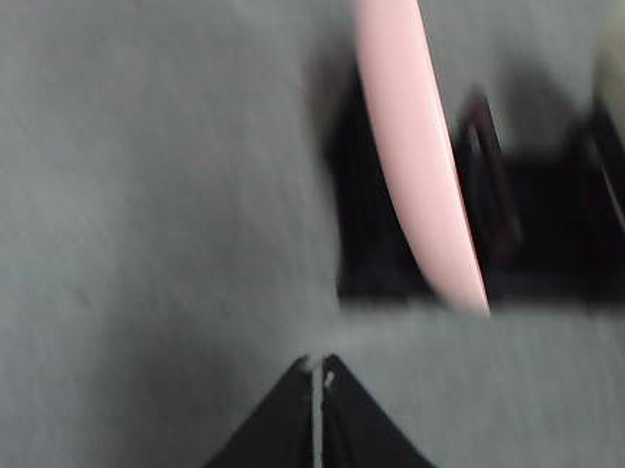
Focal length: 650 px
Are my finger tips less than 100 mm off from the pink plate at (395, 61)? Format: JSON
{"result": false}

